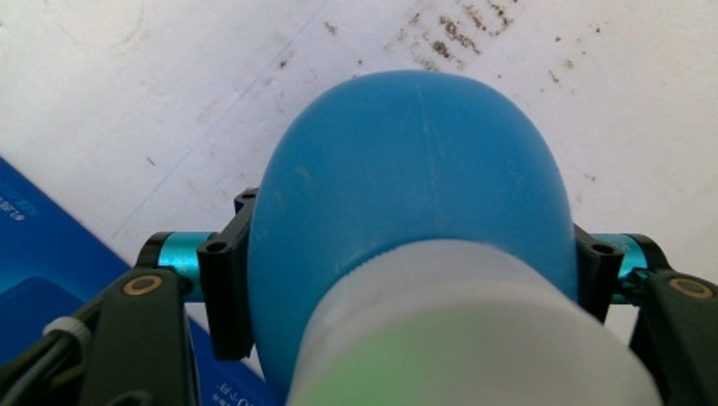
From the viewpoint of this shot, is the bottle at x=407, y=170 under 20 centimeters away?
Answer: Yes
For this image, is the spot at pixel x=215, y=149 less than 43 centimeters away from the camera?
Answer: Yes
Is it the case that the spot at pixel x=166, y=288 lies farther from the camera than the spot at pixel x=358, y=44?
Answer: No
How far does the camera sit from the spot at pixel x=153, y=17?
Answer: Approximately 19.1 centimeters
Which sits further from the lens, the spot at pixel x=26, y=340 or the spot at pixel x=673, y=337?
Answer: The spot at pixel x=26, y=340
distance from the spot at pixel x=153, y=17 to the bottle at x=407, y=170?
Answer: Approximately 18.3 centimeters
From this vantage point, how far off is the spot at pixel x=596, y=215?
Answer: Approximately 22.5 centimeters
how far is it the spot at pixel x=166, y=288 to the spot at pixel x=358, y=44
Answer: Approximately 16.2 centimeters
